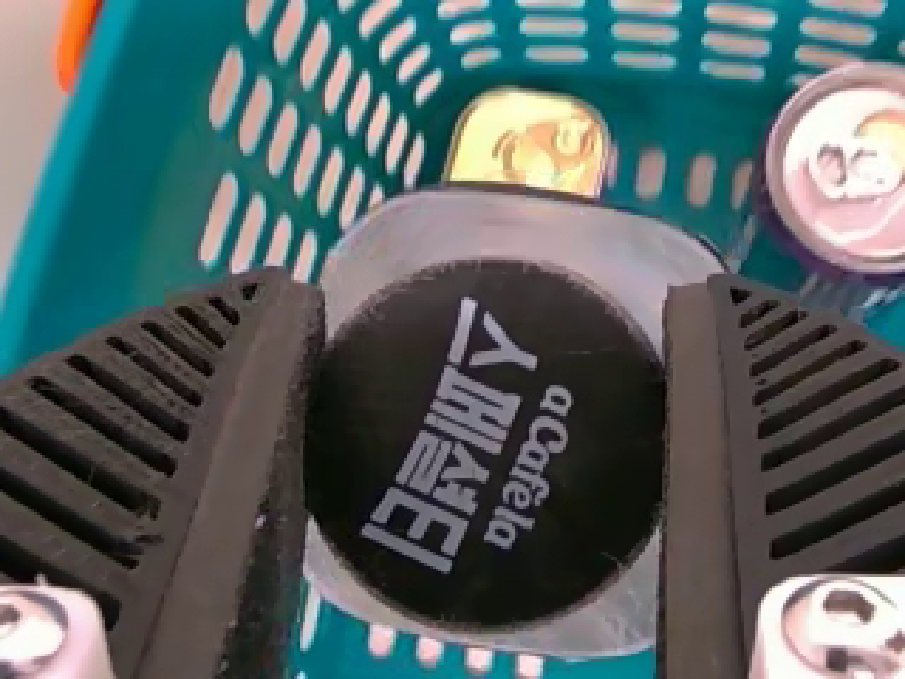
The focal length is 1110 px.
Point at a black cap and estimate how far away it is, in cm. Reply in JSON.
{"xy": [487, 414], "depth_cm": 11.2}
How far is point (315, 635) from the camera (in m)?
0.39
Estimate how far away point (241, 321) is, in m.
0.11
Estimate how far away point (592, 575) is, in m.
0.11
